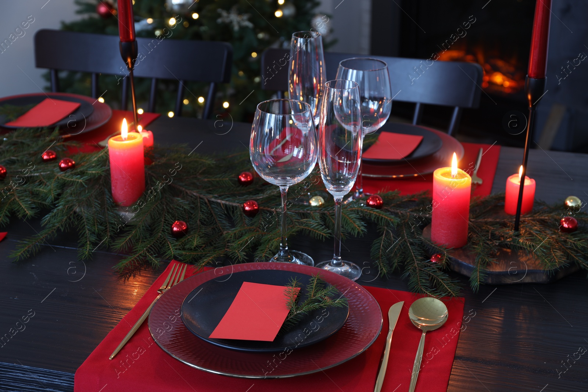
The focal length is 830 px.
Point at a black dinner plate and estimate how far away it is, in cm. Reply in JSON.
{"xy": [226, 291], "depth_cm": 102.6}
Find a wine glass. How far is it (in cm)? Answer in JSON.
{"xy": [341, 155], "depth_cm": 106.6}
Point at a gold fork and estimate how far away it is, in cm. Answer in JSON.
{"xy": [164, 287], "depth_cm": 108.6}
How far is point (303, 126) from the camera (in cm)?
103.4
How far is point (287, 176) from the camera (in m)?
1.08
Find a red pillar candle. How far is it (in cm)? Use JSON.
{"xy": [451, 205], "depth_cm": 113.0}
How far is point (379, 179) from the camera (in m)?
1.41
